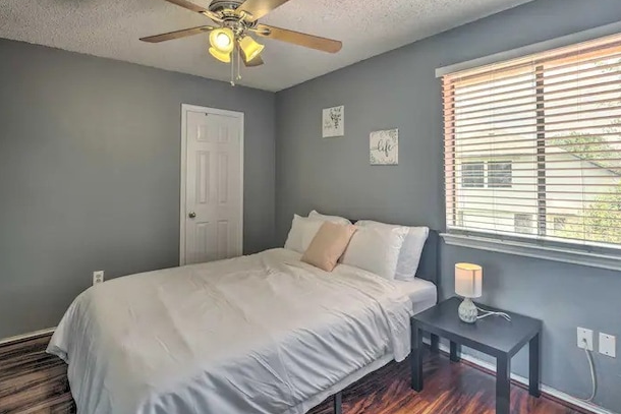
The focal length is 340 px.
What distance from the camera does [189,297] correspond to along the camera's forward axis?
2061 millimetres

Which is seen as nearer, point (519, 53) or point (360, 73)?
point (519, 53)

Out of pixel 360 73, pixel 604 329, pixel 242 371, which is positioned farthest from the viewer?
pixel 360 73

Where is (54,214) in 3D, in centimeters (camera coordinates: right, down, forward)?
(-220, 6, 292)

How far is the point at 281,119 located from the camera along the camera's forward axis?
13.8 ft

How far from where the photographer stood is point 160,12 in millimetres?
2242

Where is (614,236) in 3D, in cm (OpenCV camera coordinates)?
(164, 16, 186)

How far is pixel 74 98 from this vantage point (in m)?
2.98

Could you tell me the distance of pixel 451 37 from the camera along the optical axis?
2.53m

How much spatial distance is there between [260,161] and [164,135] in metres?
1.14

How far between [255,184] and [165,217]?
111cm

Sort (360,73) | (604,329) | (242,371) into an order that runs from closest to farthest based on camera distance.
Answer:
(242,371) < (604,329) < (360,73)

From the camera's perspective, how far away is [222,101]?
3.81 meters

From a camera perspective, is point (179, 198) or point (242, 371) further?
point (179, 198)

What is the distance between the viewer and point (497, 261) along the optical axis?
7.60ft

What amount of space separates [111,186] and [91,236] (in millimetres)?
488

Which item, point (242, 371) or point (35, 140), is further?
point (35, 140)

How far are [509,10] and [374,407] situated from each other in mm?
2611

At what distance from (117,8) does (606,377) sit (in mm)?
3644

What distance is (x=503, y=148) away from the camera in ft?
7.47

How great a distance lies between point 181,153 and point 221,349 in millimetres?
2575

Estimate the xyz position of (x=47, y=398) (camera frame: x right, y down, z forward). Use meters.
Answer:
(-1.58, 1.15, 2.03)

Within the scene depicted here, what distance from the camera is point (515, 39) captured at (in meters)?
2.20
